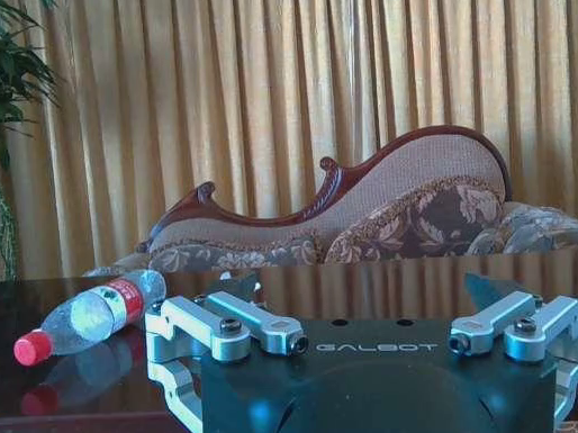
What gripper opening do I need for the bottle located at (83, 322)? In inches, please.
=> ~2.4 inches
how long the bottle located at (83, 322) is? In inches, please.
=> ~7.9 inches
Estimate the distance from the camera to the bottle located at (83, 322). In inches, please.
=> ~20.3 inches
